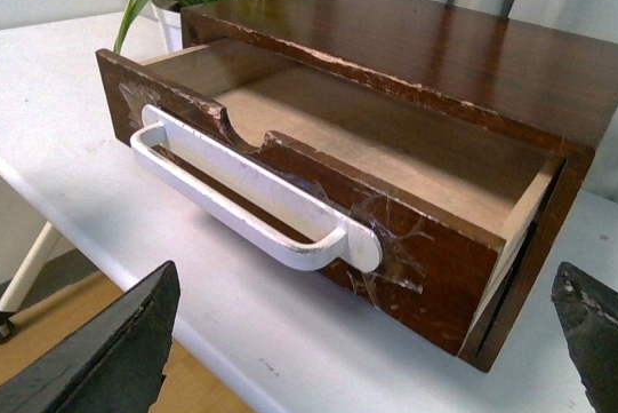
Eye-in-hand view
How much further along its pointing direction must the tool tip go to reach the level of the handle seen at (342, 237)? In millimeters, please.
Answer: 114 mm ahead.
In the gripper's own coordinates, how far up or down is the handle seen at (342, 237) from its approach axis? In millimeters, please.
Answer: It's 80 mm down.
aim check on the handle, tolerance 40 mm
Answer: Nope.
